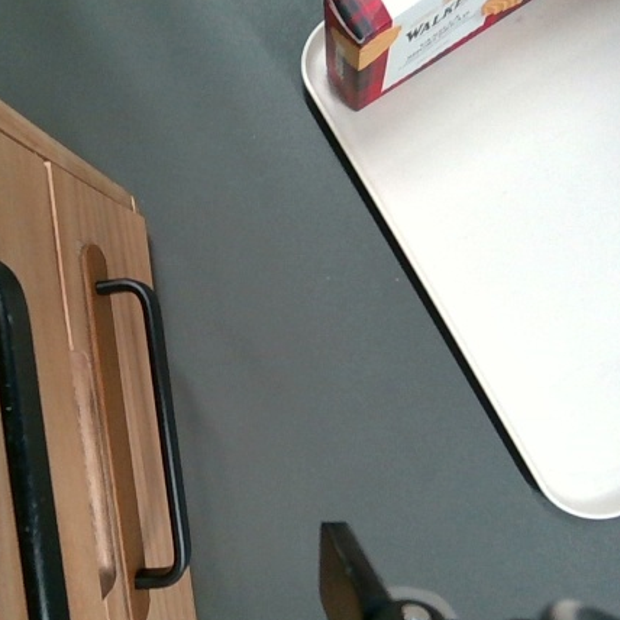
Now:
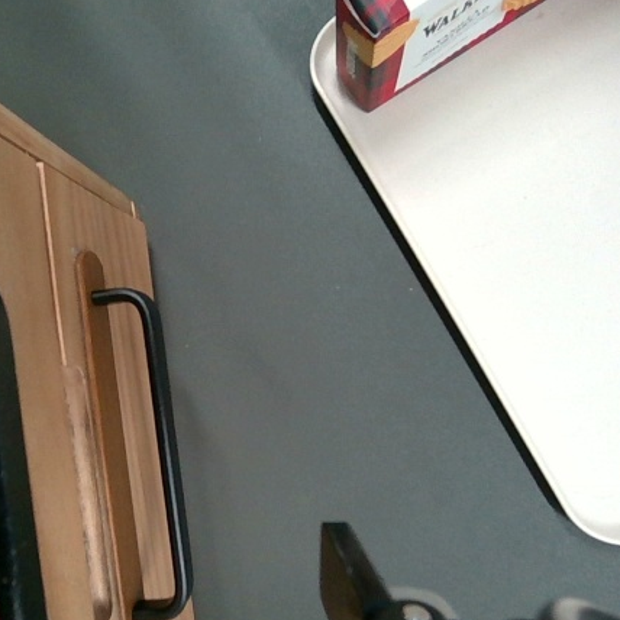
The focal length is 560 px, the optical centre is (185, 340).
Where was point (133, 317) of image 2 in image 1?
[134, 306]
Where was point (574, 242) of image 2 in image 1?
[550, 235]
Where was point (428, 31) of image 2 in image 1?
[410, 36]
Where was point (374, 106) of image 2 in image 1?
[362, 105]
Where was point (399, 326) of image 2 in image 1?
[385, 315]
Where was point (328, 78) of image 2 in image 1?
[318, 79]
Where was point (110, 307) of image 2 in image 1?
[113, 297]
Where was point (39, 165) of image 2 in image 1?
[47, 164]
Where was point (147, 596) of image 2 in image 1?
[147, 565]
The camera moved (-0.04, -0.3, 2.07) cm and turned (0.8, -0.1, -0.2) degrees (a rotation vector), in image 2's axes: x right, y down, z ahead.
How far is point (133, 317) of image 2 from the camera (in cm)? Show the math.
In image 1: (134, 306)
Lens distortion: small
Corrected for the turn = (134, 306) rotated by (-0.8, 0.1, 0.2) degrees = (135, 314)
Parallax in y = 314 − 317 = -3 px, too small to triangulate
Depth ≈ 32.4 cm
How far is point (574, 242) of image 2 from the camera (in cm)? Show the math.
In image 1: (550, 235)
Lens distortion: small
Corrected for the turn = (550, 235) rotated by (-0.8, 0.1, 0.2) degrees = (551, 244)
Parallax in x = 551 − 574 = -23 px
Pixels from centre = 551 − 185 = 366 px
Depth = (focal length × move right − pixels from centre × move ahead) / parallax = (560 × (-0.04) − 366 × 2.07) / (-23) = (-22.4 − 757.62) / (-23) = -780.02 / (-23) = 33.9 cm
